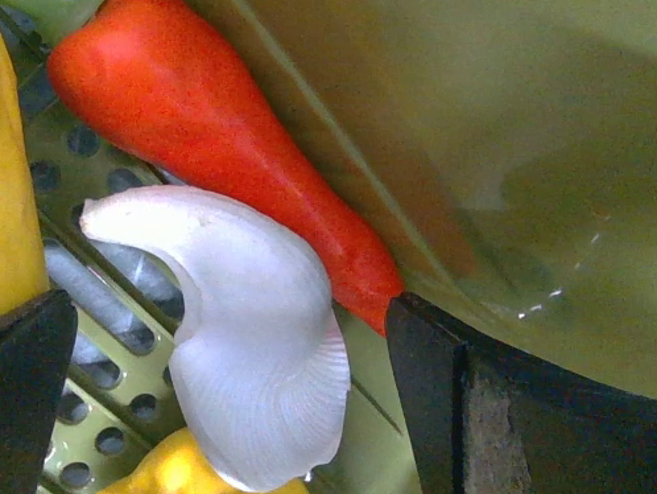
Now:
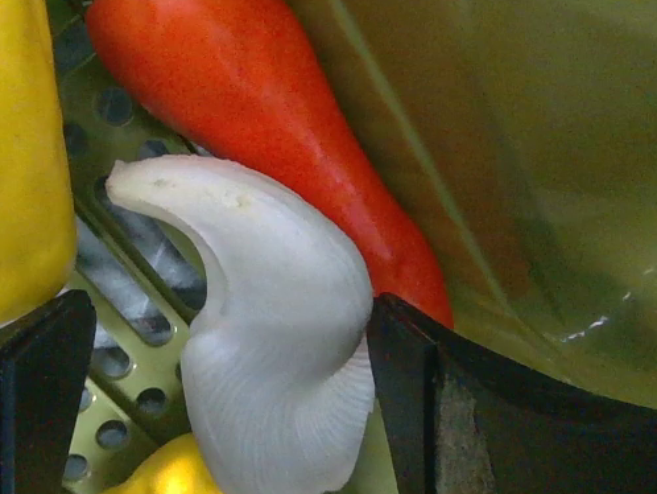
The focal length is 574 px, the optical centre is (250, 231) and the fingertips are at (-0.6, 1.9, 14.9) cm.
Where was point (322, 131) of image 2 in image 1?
[268, 146]
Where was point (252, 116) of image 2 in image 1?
[203, 141]
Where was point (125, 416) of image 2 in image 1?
[121, 422]
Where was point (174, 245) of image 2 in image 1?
[150, 262]
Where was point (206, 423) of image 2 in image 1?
[199, 417]
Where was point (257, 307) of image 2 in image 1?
[230, 310]
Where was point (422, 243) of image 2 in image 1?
[372, 237]
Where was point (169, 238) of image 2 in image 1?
[145, 256]
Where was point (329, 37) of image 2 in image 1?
[263, 63]
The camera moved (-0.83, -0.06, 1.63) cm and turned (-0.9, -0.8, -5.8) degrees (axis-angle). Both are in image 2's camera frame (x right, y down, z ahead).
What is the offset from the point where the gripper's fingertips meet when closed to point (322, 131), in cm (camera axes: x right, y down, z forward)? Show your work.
Same point in image 1: (268, 146)
Lens distortion: small
Without the rotation = (268, 146) rotated by (0.9, 0.8, 5.8) degrees = (285, 139)
Parallax in x = 285 - 322 = -37 px
Pixels from centre = 285 - 250 = 35 px
Depth = (focal length * move right - pixels from centre * move ahead) / parallax = (574 * (-0.83) - 35 * 1.63) / (-37) = (-476.42 - 57.05) / (-37) = -533.47 / (-37) = 14.4 cm
Right of the camera = (x - centre x) * depth / focal length = (322 - 250) * 14.4 / 574 = 1.8 cm
Down from the camera = (y - centre y) * depth / focal length = (131 - 231) * 14.4 / 574 = -2.5 cm
From the fingertips = (right, down, depth) - fingertips = (1.8, -2.5, 14.4) - (-0.6, 1.9, 14.9) = (2.4, -4.4, -0.5) cm
Between the fingers? no
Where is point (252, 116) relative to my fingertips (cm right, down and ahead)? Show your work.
Same point in image 1: (203, 141)
Lens distortion: small
Without the rotation = (203, 141) rotated by (0.9, 0.8, 5.8) degrees = (221, 128)
Parallax in x = 221 - 252 = -31 px
Pixels from centre = 221 - 250 = -29 px
Depth = (focal length * move right - pixels from centre * move ahead) / parallax = (574 * (-0.83) - (-29) * 1.63) / (-31) = (-476.42 - (-47.27)) / (-31) = -429.15 / (-31) = 13.8 cm
Right of the camera = (x - centre x) * depth / focal length = (252 - 250) * 13.8 / 574 = 0.0 cm
Down from the camera = (y - centre y) * depth / focal length = (116 - 231) * 13.8 / 574 = -2.8 cm
From the fingertips = (right, down, depth) - fingertips = (0.0, -2.8, 13.8) - (-0.6, 1.9, 14.9) = (0.6, -4.7, -1.1) cm
Between the fingers? no
